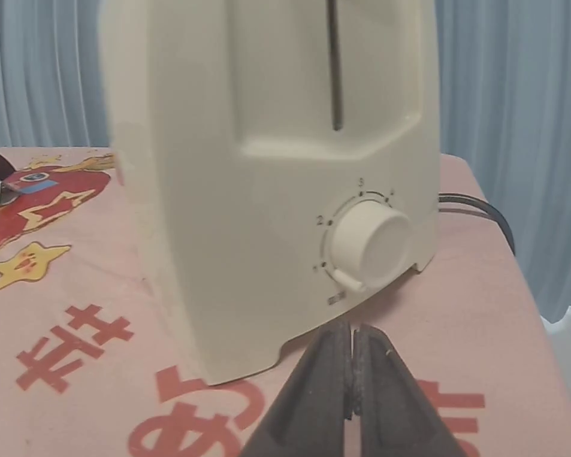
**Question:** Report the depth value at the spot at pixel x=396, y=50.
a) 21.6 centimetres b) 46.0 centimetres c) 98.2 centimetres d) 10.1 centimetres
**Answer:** d

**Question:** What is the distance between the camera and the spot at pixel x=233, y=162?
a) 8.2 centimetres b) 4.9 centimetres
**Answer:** a

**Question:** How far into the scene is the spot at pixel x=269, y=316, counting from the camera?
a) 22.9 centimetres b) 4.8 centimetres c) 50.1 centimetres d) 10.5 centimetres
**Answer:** d

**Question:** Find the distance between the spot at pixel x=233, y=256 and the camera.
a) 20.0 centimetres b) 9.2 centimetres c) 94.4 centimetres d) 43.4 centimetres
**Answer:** b

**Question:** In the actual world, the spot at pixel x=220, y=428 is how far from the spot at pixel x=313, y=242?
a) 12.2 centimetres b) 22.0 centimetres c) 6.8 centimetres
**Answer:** c

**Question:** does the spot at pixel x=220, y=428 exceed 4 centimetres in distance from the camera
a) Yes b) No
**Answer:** a

